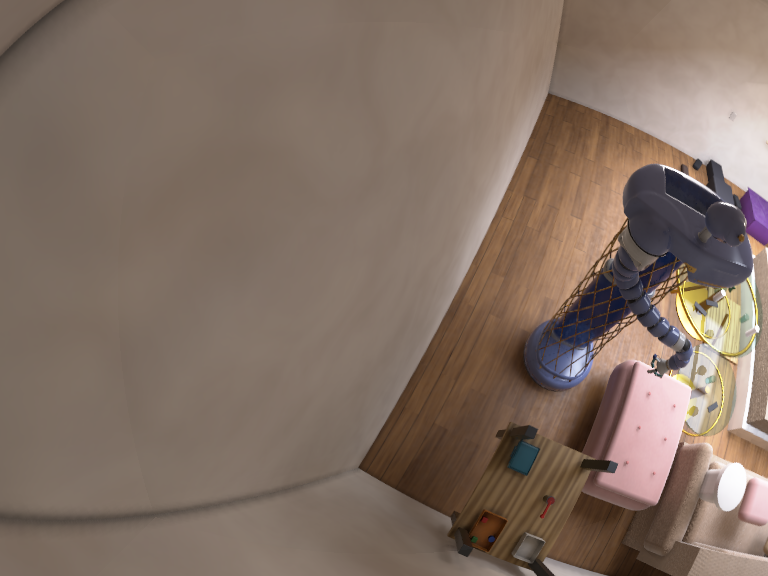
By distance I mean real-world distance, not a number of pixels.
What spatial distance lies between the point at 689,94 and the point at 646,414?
13.174 ft

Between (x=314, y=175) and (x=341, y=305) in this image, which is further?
(x=341, y=305)

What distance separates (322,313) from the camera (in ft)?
2.822

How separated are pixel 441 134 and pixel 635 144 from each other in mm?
4147

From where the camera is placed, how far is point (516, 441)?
61.40 inches

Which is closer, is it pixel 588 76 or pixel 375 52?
pixel 375 52

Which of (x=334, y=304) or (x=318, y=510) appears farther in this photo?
(x=318, y=510)

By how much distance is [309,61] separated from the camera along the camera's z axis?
44.6 centimetres

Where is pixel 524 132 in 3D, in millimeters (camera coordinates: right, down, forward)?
(1427, -1579, 2992)

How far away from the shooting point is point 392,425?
245.8 cm

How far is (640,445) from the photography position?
64.14 inches

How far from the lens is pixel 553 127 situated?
361.9 cm

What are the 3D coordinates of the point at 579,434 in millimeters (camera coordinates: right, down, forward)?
(1533, 1148, 2180)

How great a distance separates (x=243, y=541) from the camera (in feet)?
2.045

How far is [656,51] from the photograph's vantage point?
2.422 meters

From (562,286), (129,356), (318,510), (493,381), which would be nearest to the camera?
(129,356)

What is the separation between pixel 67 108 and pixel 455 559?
1873 millimetres

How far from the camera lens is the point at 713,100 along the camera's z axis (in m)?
2.328

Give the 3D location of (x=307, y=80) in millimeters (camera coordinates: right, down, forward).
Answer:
(-123, -334, 466)

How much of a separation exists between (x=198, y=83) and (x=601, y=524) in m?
3.224

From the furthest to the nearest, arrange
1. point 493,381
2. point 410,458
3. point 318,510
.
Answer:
point 493,381 → point 410,458 → point 318,510

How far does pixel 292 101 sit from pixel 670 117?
5145 mm

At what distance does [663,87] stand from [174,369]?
5.276 meters
